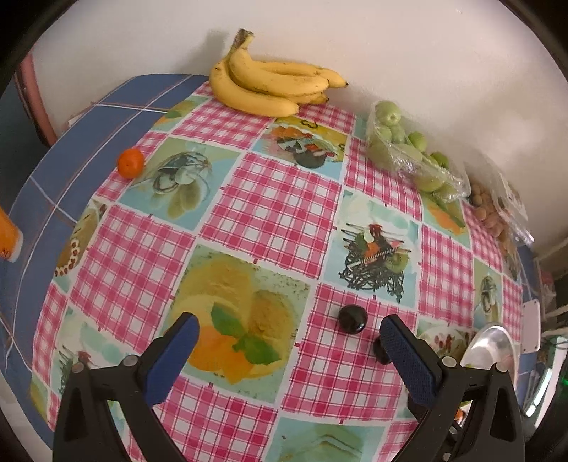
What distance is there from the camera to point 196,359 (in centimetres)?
15.5

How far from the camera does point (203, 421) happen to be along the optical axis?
5.21 inches

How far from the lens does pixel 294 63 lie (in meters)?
0.26

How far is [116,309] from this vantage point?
0.501ft

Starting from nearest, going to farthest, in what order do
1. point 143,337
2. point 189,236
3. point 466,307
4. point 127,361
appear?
point 127,361 → point 143,337 → point 189,236 → point 466,307

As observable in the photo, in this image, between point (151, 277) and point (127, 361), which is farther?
point (151, 277)

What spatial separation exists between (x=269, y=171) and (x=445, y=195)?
0.845 ft

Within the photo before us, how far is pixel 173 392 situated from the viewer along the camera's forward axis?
5.42 inches

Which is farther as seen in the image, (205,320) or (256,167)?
(256,167)

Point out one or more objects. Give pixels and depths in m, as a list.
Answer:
- mandarin [130,163]: 0.185 m
- dark plum [352,318]: 0.173 m

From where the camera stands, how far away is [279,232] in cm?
21.2

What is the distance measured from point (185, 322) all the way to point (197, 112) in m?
0.32

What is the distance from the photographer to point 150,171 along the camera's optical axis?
0.701ft

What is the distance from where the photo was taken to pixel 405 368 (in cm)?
7.6

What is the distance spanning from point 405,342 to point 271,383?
125 mm

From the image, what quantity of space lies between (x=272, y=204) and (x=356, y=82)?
0.28 m

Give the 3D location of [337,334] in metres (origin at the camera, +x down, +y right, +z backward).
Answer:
(0.077, 0.045, -0.184)

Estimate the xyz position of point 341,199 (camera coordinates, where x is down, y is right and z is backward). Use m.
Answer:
(-0.058, 0.062, -0.242)
